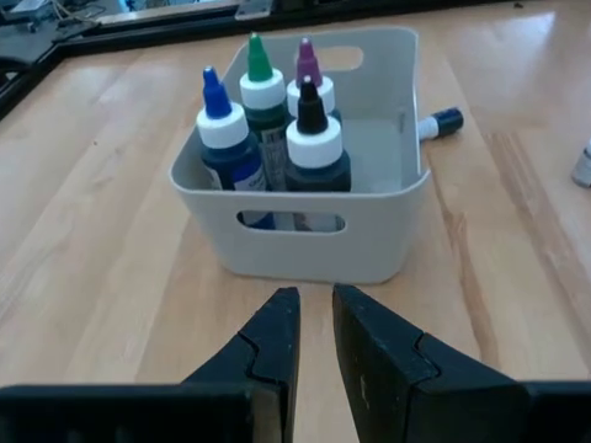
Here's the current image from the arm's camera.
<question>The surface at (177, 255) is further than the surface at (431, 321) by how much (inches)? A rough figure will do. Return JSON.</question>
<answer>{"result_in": 2}</answer>
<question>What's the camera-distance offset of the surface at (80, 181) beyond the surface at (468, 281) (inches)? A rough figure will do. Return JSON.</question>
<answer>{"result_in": 5}</answer>
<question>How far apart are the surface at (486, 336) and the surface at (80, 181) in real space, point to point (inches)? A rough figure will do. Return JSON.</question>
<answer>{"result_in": 14}</answer>
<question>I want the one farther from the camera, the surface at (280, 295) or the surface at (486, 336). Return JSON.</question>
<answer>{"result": "surface at (486, 336)"}</answer>
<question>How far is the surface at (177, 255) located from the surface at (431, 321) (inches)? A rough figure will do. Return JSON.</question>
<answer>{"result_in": 7}</answer>
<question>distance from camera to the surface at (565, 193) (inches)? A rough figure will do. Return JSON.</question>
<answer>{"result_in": 11}</answer>
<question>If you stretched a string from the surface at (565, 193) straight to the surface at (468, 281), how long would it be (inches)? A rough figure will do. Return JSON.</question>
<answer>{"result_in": 4}</answer>
